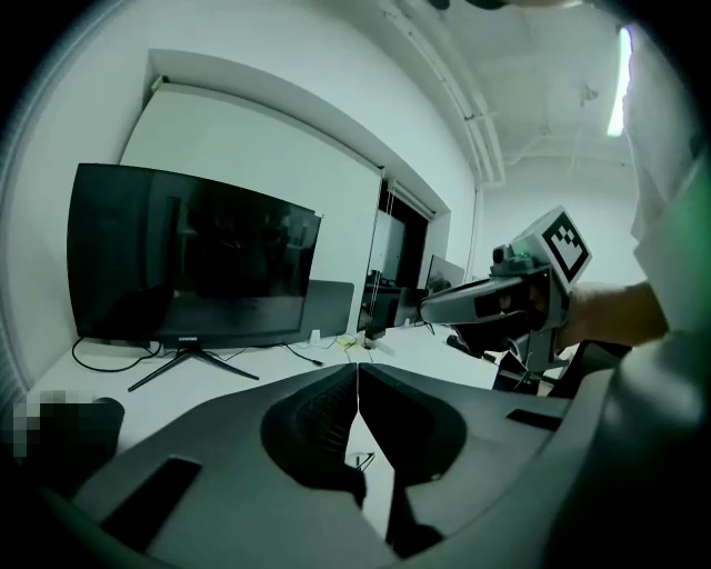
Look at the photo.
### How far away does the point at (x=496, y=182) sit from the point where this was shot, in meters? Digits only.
2.082

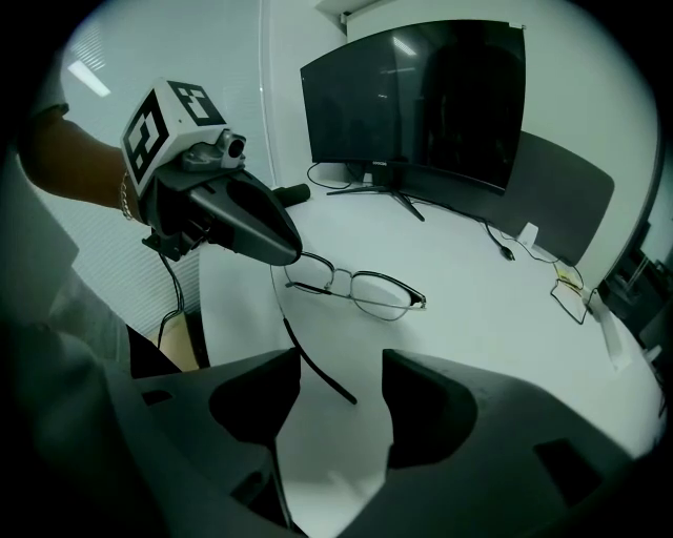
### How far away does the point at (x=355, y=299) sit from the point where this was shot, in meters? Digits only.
0.185

